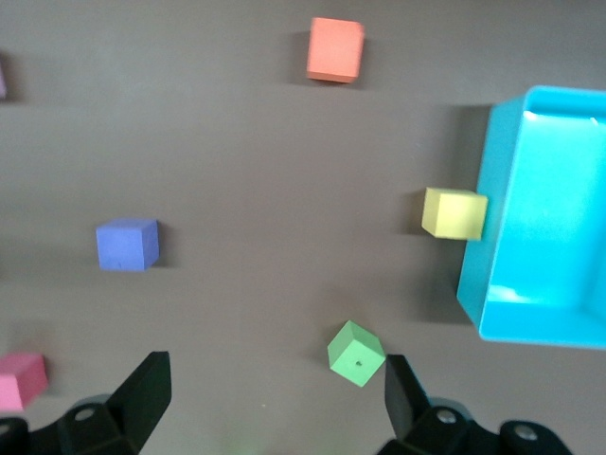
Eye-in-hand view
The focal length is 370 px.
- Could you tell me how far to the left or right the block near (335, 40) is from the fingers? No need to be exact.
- Should be 5 cm to the right.
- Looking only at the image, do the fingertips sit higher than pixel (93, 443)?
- Yes.
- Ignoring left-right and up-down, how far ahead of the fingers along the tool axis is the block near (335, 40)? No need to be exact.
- Looks like 30 cm.
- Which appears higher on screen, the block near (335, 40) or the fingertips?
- In the shot, the block near (335, 40) appears higher than the fingertips.
